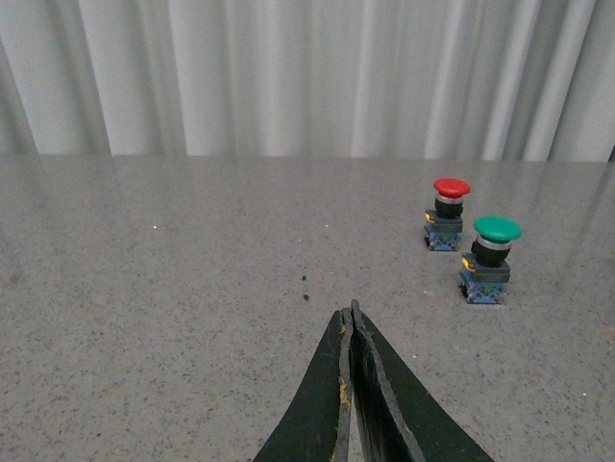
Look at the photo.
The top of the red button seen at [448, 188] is 7.6 centimetres above the work surface.
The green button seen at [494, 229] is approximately 3.6 centimetres in width.
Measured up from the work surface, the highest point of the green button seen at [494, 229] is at 7.5 centimetres.
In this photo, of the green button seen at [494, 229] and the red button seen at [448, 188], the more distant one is the red button.
